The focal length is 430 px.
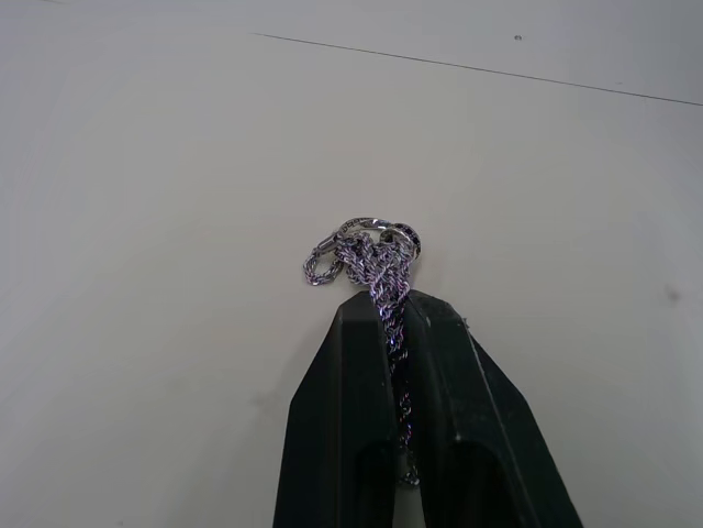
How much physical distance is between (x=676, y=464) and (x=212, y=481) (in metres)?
0.087

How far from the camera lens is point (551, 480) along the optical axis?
0.057 meters

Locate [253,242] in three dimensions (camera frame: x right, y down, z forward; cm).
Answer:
(-2.6, -0.5, 11.5)

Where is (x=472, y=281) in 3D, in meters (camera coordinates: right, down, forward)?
(0.029, 0.005, 0.106)

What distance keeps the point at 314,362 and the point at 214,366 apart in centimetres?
3.0

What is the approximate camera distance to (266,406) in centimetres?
8.7

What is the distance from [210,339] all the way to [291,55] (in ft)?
0.415

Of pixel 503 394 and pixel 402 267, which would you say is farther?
pixel 402 267

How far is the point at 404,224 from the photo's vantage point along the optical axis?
11.1 cm

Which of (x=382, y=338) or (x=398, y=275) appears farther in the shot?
(x=398, y=275)

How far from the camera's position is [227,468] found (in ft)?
0.264

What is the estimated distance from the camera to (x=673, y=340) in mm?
97

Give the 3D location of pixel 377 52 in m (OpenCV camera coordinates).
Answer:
(0.010, -0.085, 0.176)

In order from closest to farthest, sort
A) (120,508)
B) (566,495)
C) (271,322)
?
1. (566,495)
2. (120,508)
3. (271,322)

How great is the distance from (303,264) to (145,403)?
0.047 metres

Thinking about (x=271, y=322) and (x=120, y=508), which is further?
(x=271, y=322)

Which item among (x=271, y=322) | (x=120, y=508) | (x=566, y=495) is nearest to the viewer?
(x=566, y=495)

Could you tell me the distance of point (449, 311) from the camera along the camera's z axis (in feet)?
0.278

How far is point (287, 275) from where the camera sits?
10.8 cm

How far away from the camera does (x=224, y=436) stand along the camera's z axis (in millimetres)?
84

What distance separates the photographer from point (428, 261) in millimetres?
110
